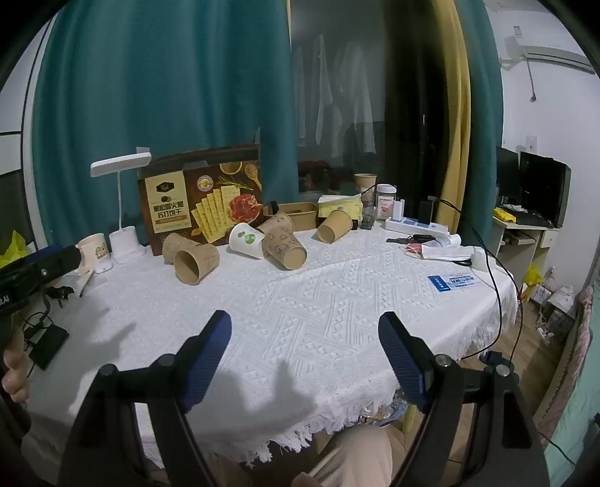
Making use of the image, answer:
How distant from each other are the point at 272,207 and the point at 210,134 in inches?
12.01

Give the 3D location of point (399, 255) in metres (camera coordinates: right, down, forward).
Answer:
(0.224, 0.010, 0.503)

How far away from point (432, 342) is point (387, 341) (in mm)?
237

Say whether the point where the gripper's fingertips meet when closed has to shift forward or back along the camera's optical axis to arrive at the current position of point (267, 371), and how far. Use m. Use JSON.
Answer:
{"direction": "forward", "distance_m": 0.121}

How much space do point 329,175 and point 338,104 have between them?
1.550 feet

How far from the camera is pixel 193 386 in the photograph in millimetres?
65

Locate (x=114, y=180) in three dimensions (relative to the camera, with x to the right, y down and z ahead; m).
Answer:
(-0.572, -0.215, 0.500)

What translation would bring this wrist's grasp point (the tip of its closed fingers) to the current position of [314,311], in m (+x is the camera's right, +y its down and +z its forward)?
(0.017, 0.057, 0.221)

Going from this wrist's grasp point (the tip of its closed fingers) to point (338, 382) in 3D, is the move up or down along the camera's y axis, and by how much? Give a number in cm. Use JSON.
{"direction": "down", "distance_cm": 11.5}

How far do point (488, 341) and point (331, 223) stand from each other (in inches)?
21.07

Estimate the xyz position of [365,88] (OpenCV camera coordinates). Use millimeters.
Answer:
(413, -1069, 1195)

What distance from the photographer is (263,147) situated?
625mm

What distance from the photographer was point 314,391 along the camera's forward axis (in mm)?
223

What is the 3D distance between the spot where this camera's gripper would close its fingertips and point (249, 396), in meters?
0.164

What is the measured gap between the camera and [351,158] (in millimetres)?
1398

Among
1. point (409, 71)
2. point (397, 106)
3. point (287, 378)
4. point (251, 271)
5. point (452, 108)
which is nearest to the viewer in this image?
point (287, 378)

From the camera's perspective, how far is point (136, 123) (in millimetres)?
456

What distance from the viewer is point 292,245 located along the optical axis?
17.61 inches

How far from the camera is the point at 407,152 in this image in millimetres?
1087

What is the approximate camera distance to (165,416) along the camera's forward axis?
0.044 m

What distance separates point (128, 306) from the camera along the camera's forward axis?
340mm

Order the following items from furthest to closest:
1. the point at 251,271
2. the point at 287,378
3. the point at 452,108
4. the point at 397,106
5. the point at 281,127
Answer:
the point at 397,106 > the point at 452,108 > the point at 281,127 > the point at 251,271 > the point at 287,378

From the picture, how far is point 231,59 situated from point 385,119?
1008mm

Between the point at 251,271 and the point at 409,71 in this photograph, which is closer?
the point at 251,271

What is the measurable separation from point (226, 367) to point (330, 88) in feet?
4.756

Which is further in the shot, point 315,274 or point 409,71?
point 409,71

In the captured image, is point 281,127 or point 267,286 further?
point 281,127
